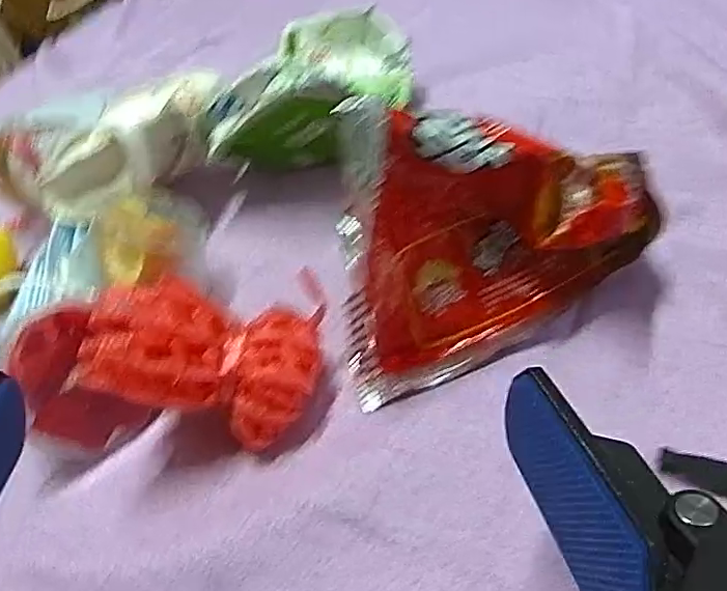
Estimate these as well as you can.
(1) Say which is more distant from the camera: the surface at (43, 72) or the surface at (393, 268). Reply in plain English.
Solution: Depth comparison of the surface at (43, 72) and the surface at (393, 268): the farther is the surface at (43, 72).
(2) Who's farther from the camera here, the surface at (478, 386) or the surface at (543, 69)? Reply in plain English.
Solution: Between the surface at (543, 69) and the surface at (478, 386), the one that lies farther from the camera is the surface at (543, 69).
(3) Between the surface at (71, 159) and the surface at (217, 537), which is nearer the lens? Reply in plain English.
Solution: Of the surface at (217, 537) and the surface at (71, 159), the camera is closer to the surface at (217, 537).
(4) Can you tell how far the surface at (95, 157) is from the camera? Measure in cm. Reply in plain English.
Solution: The camera is separated from the surface at (95, 157) by 23.4 cm.
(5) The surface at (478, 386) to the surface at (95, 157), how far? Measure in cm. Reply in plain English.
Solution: In the real scene, the surface at (478, 386) and the surface at (95, 157) are separated by 17.0 cm, point to point.
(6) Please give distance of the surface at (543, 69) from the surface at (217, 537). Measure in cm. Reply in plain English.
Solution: In the real scene, the surface at (543, 69) and the surface at (217, 537) are separated by 25.6 cm, point to point.
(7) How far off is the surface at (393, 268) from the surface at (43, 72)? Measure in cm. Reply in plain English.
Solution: Taking depth into account, the surface at (43, 72) and the surface at (393, 268) are 53.8 cm apart.
